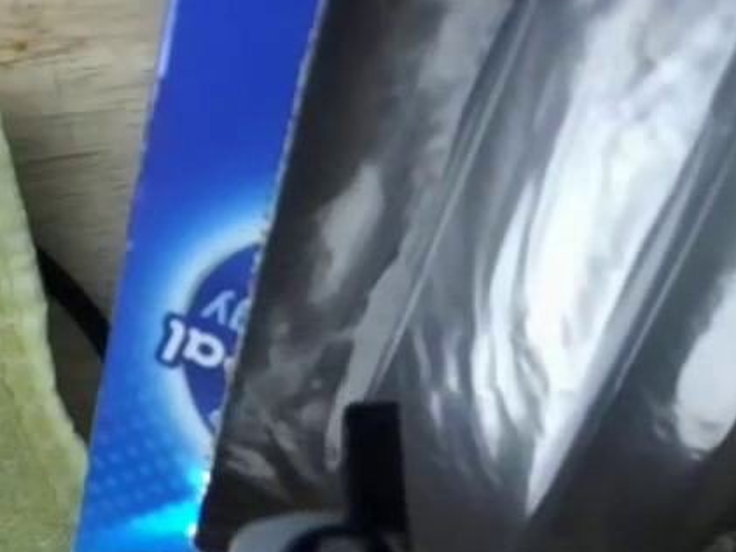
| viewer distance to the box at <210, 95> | 0.165 m |
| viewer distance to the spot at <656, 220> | 0.173 m |
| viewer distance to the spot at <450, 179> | 0.173 m |
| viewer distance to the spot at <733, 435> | 0.187 m |
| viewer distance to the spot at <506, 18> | 0.163 m |
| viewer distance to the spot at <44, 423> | 0.265 m |
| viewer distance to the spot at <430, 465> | 0.192 m |
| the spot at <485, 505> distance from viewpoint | 0.195 m |
